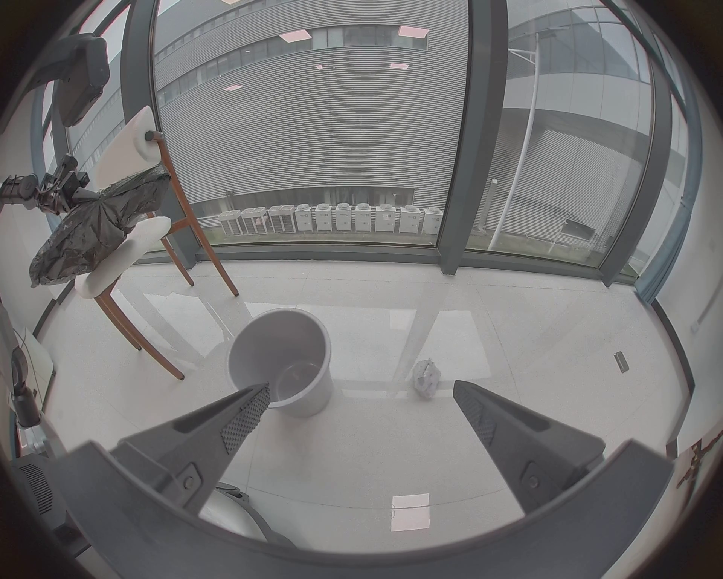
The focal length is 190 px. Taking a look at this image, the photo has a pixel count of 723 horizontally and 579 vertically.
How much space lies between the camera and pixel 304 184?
795 millimetres

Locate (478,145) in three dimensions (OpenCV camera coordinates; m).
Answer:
(0.388, -0.471, 0.476)

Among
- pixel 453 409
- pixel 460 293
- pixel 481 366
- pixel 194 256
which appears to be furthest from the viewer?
pixel 194 256

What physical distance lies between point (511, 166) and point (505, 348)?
778 mm

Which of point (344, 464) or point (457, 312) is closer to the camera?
point (344, 464)

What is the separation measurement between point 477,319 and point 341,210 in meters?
0.764

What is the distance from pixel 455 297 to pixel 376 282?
1.140 ft

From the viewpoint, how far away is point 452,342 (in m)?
0.631

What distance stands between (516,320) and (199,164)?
161.8cm

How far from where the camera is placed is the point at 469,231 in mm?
719

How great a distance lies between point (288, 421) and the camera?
18.03 inches

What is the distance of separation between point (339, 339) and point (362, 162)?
700 mm

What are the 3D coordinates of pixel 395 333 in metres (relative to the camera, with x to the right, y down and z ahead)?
(0.128, 0.146, 0.664)

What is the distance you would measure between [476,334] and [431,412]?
1.125 ft

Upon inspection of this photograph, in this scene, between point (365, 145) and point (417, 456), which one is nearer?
point (417, 456)

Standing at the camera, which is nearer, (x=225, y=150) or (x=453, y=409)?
(x=453, y=409)

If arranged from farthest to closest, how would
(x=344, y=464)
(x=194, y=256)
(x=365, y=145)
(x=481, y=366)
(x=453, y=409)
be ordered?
(x=194, y=256) > (x=365, y=145) > (x=481, y=366) > (x=453, y=409) > (x=344, y=464)

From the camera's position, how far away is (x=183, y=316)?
27.29 inches

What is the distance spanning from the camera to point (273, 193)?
32.23 inches

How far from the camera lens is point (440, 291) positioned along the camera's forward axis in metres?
0.806

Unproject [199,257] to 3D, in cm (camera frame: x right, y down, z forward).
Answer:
(-95.2, -20.1, 96.0)

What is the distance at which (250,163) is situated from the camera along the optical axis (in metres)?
0.711

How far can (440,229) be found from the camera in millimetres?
882
